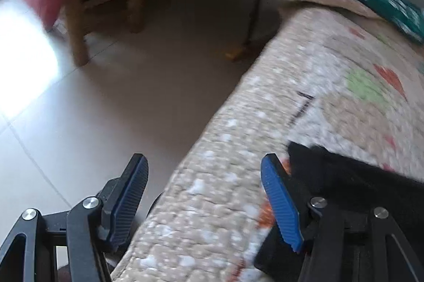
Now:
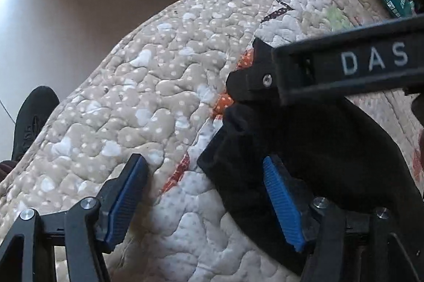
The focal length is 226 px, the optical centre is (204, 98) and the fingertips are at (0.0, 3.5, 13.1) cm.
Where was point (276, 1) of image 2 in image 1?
[299, 96]
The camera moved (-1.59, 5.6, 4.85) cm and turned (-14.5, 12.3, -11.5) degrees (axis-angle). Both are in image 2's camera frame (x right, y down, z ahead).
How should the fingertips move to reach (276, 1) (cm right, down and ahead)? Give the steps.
Same point in image 1: (299, 96)
Lens distortion: too large to triangulate
Depth by eye ≈ 22.9 cm
Right of the camera ≈ 8.1 cm
Down from the camera ≈ -11.0 cm
From the fingertips = (right, down, depth) - fingertips = (8.1, -11.0, 22.9) - (0.0, 3.5, 13.1) = (8.1, -14.5, 9.8) cm
Between the fingers? no
